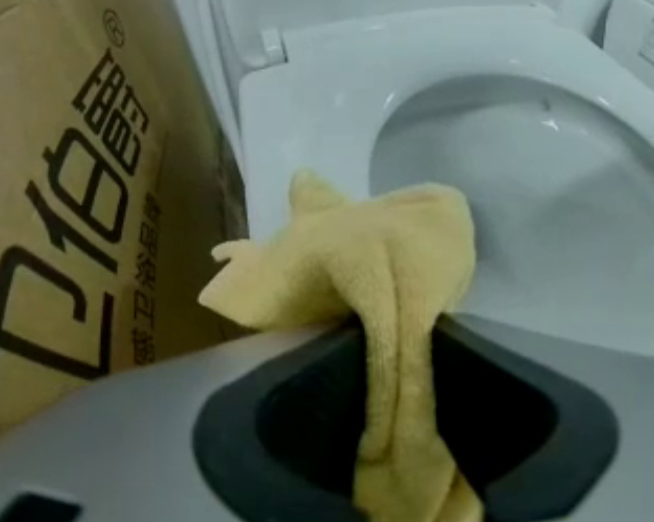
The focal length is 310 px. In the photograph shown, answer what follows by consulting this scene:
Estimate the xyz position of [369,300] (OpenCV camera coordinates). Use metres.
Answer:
(0.013, 0.012, 0.098)

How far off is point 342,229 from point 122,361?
156mm

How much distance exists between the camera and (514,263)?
0.329 metres

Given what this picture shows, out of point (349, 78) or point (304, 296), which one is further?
point (349, 78)

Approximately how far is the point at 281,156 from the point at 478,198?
27.3cm

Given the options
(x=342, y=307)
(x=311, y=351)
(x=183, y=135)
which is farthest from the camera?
(x=183, y=135)

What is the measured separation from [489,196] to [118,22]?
42.4 cm

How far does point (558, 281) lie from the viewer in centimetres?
28.6

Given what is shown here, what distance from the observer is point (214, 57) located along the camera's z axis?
40.1cm

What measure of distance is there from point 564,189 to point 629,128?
107 mm

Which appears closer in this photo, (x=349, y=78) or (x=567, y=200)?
(x=349, y=78)

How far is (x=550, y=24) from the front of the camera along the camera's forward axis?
0.203 meters

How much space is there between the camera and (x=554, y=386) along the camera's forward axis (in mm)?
58

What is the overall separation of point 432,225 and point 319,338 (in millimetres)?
52

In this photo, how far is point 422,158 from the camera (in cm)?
31.8

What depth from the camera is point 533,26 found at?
0.201 m

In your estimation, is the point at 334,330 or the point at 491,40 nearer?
the point at 334,330

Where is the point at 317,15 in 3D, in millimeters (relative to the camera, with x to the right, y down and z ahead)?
(-16, -192, 203)

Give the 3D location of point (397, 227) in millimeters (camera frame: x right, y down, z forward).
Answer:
(23, -10, 102)

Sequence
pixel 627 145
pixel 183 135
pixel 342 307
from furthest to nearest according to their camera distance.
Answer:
pixel 183 135 → pixel 627 145 → pixel 342 307

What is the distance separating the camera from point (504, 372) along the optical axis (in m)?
0.069

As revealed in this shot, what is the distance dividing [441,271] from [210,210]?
0.348 meters

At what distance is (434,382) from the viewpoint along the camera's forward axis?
9.9cm
